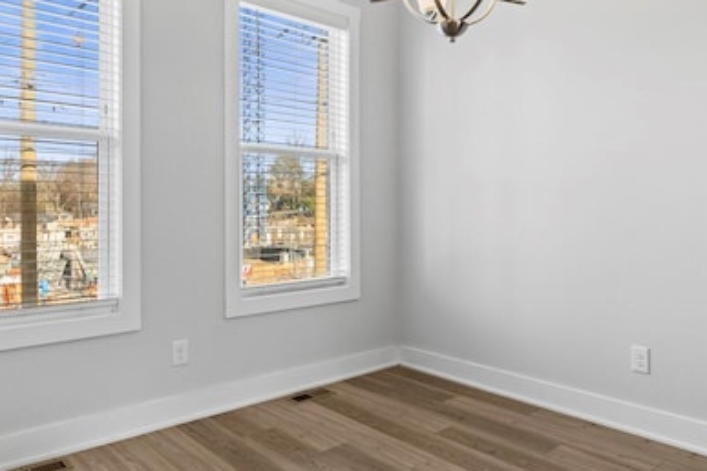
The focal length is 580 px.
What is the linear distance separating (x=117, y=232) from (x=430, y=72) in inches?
85.6

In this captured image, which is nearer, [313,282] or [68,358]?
[68,358]

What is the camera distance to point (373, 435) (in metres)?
2.90

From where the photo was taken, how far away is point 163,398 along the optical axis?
10.4 ft

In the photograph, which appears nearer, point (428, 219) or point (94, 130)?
point (94, 130)

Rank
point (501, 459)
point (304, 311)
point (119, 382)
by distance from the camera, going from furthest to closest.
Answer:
point (304, 311), point (119, 382), point (501, 459)

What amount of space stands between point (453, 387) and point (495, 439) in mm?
812

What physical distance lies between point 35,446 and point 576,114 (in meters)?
3.09

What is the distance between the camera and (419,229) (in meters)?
4.00

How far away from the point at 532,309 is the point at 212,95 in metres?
2.17

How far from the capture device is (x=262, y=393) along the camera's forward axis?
3497mm

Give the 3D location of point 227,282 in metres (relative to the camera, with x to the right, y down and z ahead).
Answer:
(-0.70, 0.26, 3.36)

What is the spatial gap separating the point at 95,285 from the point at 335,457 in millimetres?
1442

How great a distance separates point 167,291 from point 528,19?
2.51m

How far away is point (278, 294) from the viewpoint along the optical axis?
141 inches

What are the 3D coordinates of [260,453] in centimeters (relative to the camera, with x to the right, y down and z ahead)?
(-42, 101, 274)

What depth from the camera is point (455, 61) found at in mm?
3665

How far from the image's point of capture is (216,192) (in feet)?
10.9

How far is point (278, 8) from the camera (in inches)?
139

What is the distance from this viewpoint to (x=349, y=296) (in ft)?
12.9

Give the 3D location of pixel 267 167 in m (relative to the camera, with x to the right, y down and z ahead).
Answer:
(-0.51, -0.42, 3.59)

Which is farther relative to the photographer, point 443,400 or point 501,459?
point 443,400

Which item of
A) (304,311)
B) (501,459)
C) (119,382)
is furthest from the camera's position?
(304,311)
